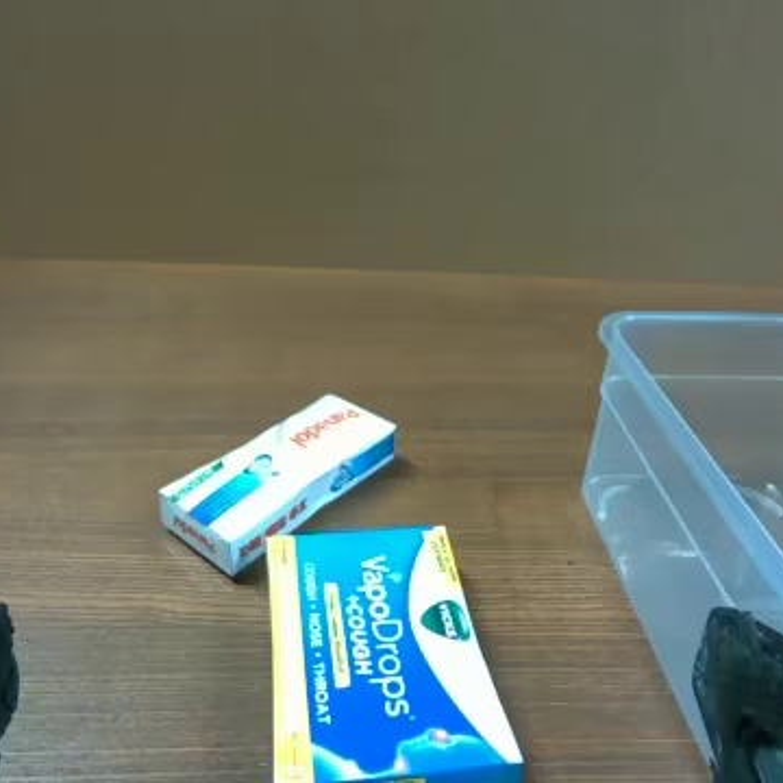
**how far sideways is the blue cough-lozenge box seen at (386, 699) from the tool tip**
Best guess: 0.010 m to the right.

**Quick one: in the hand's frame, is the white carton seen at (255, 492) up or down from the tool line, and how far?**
Shift 0.114 m down.

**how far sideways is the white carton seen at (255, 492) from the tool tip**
Best guess: 0.048 m to the left.

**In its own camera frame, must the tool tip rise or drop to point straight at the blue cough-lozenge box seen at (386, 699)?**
Needs to go down.

